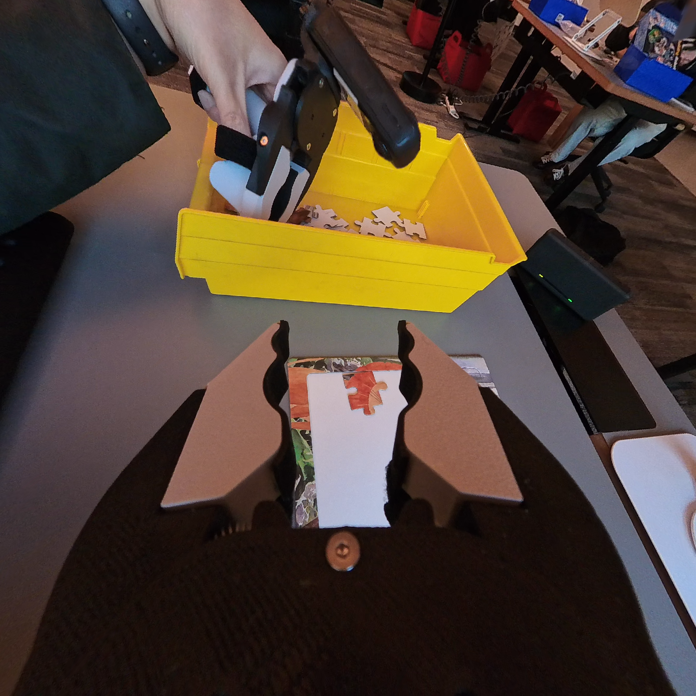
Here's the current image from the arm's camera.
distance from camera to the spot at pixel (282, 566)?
Around 0.048 meters.
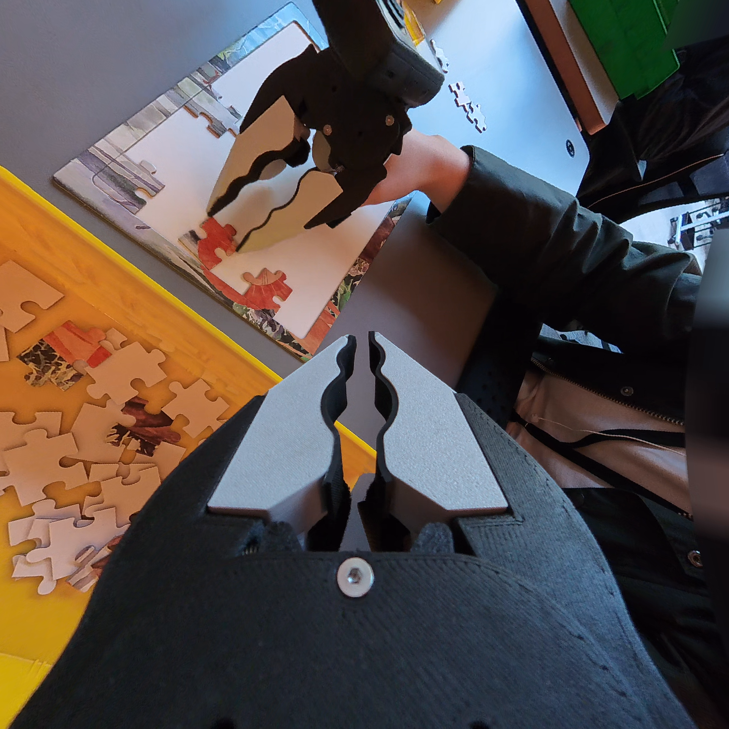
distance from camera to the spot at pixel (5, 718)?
Around 0.151 meters.
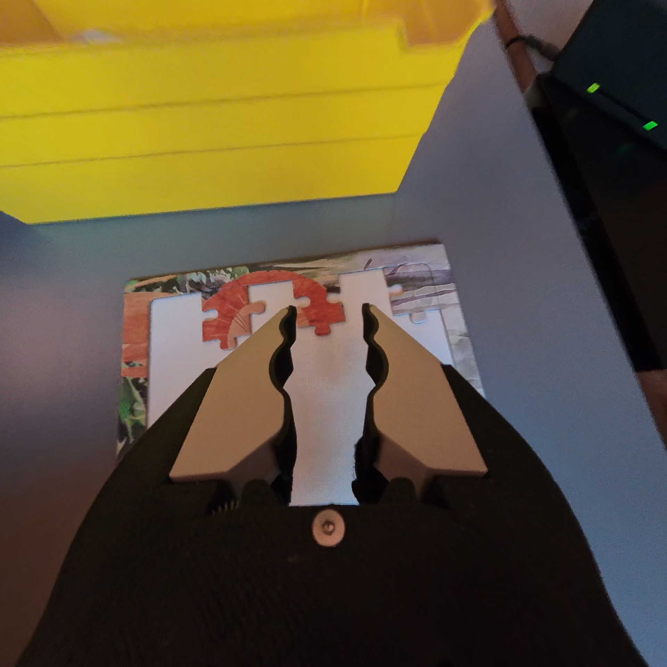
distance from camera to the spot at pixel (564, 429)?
Around 0.165 meters.
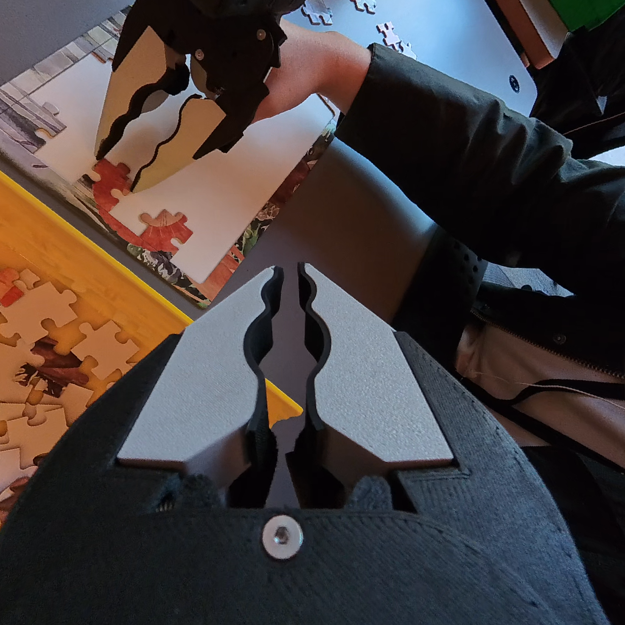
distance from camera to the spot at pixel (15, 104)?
Around 0.233 meters.
